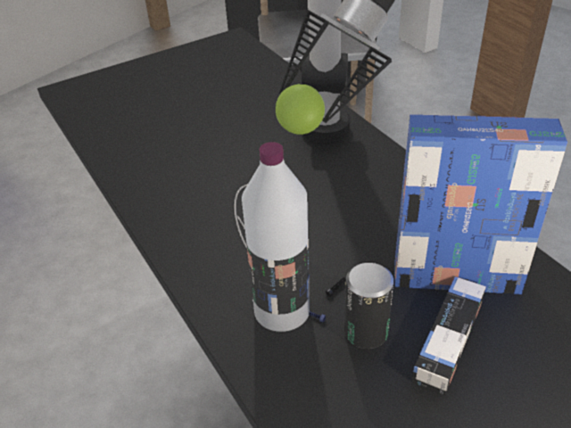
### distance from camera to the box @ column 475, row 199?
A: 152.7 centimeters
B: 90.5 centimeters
B

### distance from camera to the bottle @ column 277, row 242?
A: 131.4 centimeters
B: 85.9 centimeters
B

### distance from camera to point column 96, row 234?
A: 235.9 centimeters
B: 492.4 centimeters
A

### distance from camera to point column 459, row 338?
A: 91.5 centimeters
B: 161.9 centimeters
A

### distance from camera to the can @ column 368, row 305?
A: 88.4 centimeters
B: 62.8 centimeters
A

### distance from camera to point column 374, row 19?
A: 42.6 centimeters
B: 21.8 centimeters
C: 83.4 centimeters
C

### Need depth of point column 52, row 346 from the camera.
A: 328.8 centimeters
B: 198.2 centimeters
B

